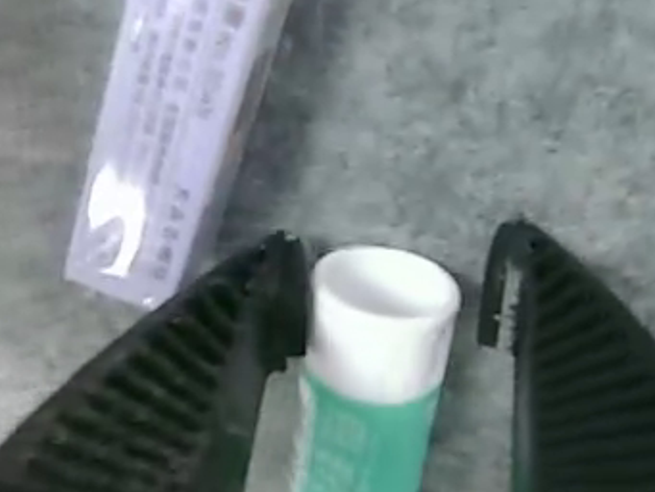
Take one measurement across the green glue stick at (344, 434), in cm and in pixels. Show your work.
Physical size ≈ 1.7 cm
Edges: (298, 428), (428, 446)
Size in pixels = sqrt((428 - 298)^2 + (446 - 428)^2) = 131 px
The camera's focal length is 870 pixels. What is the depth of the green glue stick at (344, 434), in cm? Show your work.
Distance = focal length * physical size / size in pixels = 870 * 1.7 / 131 = 11.3 cm
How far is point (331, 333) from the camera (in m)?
0.11
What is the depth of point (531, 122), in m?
0.11
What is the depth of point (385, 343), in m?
0.11
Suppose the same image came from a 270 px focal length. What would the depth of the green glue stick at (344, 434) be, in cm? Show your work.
Distance = focal length * physical size / size in pixels = 270 * 1.7 / 131 = 3.5 cm
